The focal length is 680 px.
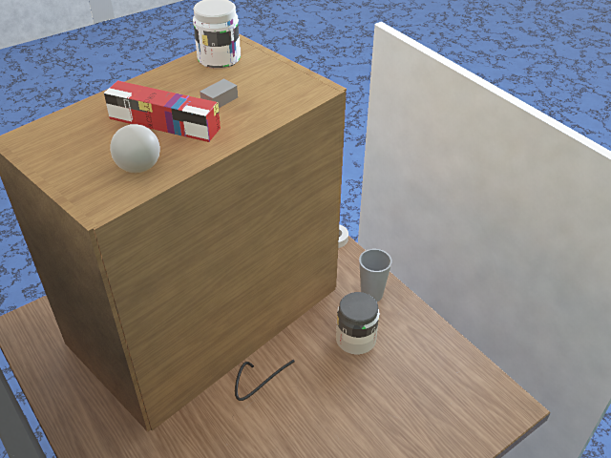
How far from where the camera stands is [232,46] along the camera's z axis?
1135 millimetres

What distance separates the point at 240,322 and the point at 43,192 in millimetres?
444

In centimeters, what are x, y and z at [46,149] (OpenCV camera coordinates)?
(-37.5, -11.5, 98.8)

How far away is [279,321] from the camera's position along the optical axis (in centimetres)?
132.8

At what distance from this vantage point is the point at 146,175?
945 mm

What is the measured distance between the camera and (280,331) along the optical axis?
1351 mm

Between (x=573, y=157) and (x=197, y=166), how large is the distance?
2.381ft

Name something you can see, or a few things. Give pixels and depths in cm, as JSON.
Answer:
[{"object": "ball", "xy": [135, 148], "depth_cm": 90.2}, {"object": "jar", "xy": [357, 322], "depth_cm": 124.6}, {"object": "box", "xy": [163, 111], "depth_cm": 99.3}, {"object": "cup", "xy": [374, 279], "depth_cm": 135.0}]

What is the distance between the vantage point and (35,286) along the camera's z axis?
237.9 centimetres

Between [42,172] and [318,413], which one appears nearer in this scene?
[42,172]

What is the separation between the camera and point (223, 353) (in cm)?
123.7

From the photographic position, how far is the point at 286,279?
1269 millimetres

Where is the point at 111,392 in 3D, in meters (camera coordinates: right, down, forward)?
(-0.356, 0.300, 1.245)

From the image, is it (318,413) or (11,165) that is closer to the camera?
(11,165)

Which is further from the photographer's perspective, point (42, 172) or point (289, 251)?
point (289, 251)

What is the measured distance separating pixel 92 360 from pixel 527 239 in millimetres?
918

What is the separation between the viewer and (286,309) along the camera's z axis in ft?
4.354

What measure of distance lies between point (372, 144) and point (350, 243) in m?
0.363
